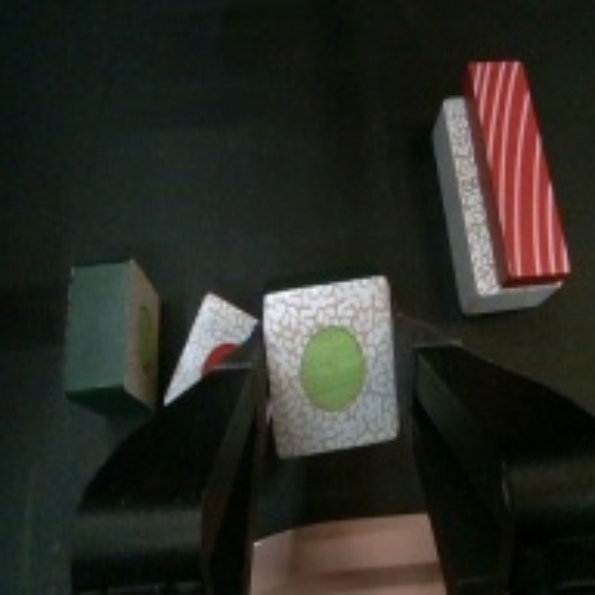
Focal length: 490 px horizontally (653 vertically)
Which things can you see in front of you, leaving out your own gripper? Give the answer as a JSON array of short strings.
["block with an oval on its crackle-patterned face, held in the gripper", "block with a plain dark side, on the left", "partly hidden block with a crackle pattern", "striped long block", "long block with a crackle pattern beside the striped one", "pale object at the bottom edge"]
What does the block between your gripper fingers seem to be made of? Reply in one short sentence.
It seems to be made of wood, with a printed or painted surface.
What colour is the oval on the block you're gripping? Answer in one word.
Green
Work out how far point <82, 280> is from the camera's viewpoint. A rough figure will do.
17cm
